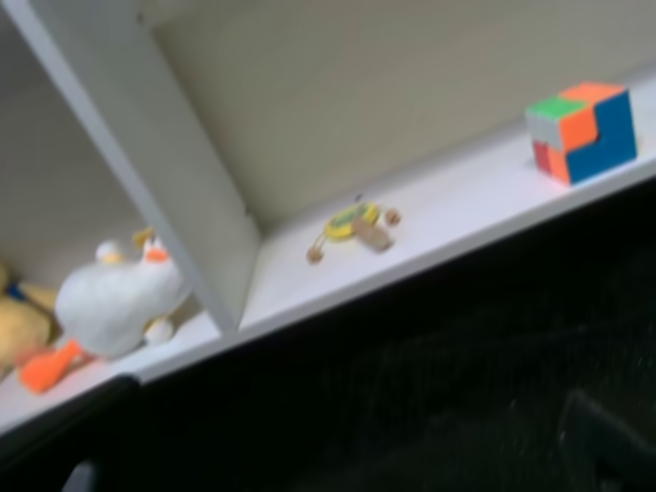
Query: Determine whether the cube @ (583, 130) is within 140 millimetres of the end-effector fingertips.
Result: no
